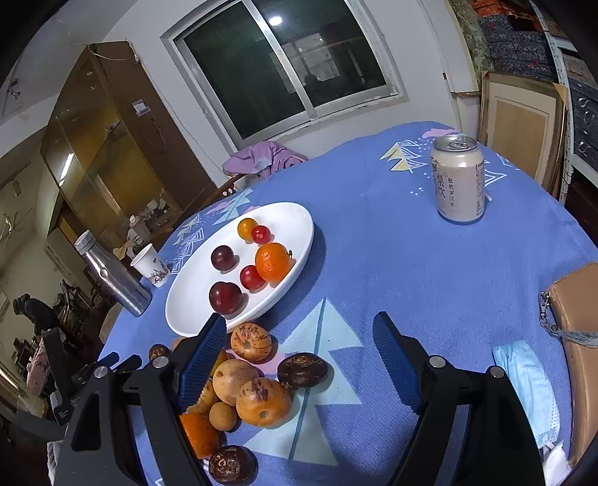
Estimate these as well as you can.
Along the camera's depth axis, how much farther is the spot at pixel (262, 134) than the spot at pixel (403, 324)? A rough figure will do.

122cm

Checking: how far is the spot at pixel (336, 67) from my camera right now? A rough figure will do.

104cm

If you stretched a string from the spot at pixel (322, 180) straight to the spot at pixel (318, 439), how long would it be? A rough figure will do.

43cm

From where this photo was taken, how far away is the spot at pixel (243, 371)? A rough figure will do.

18cm

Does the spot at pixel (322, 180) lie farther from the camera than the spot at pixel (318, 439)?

yes

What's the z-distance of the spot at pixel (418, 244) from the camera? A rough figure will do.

23cm

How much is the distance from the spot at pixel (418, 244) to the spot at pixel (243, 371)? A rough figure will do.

22cm

